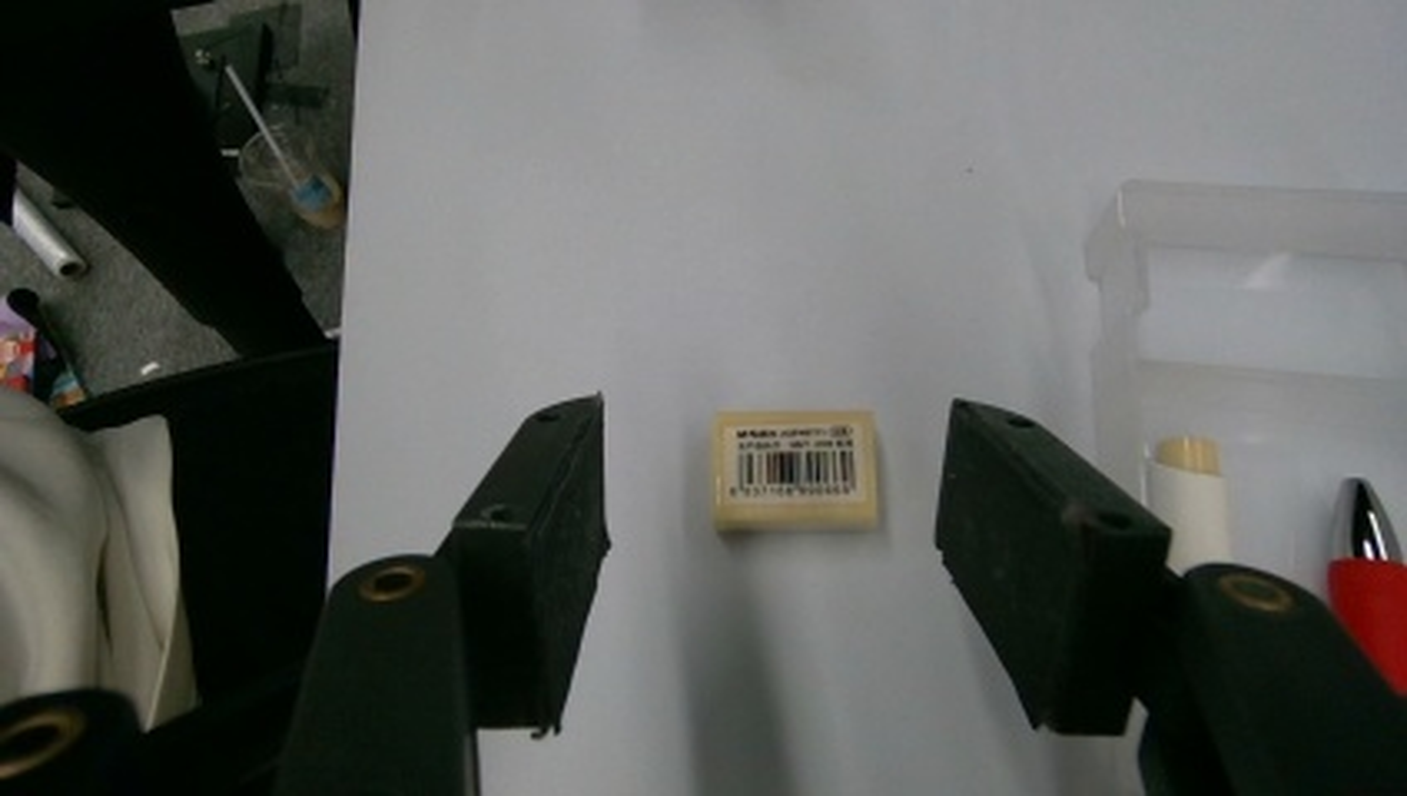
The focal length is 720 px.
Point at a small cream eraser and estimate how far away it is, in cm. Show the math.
Location: (794, 456)
Endpoints: (715, 470), (874, 470)
Size in the image = 874 - 715 = 159 px
Physical size ≈ 3.1 cm
Distance = focal length · physical size / size in the image = 720 · 3.1 / 159 = 14.0 cm
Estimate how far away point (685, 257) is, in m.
0.177
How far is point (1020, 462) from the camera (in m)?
0.081
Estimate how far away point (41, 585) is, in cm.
21.9
